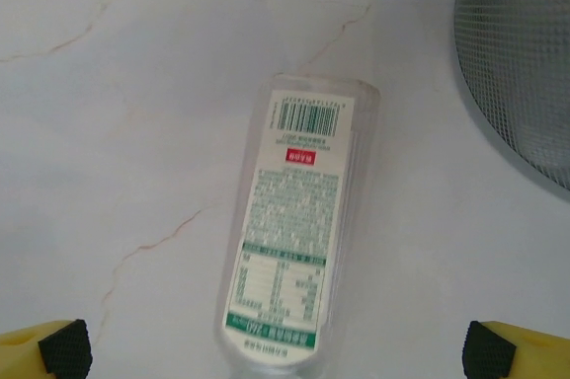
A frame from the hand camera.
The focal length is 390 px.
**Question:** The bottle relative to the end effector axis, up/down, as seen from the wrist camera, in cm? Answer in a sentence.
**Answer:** To line the gripper up with the bottle in its own frame, it must move 2.7 cm up.

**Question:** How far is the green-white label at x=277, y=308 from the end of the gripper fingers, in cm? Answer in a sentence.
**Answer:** The green-white label is located 7.0 cm from the end effector's fingertips.

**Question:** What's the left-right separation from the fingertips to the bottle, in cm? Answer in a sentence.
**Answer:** The side offset from the fingertips to the bottle works out to 1.5 cm to the right.

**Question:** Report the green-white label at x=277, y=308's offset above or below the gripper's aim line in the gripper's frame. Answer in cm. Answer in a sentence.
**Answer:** The up/down offset of the green-white label at x=277, y=308 from the tool axis, in gripper coordinates, is 4.1 cm down.

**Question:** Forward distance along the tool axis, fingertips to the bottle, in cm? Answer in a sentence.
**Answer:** The approach depth from the fingertips to the bottle is about 9.4 cm.

